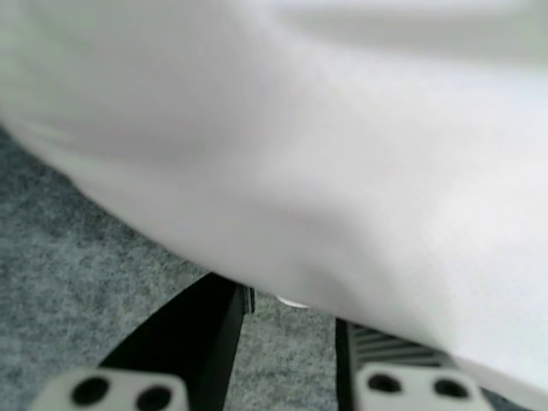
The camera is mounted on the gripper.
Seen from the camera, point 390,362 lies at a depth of 10.3 centimetres.
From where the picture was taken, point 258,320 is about 12.5 centimetres away.
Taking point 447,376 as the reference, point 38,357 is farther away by 3.3 centimetres.
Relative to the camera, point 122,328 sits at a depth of 12.6 centimetres.
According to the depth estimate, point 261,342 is 12.6 centimetres from the camera.
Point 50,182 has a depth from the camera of 10.8 centimetres.
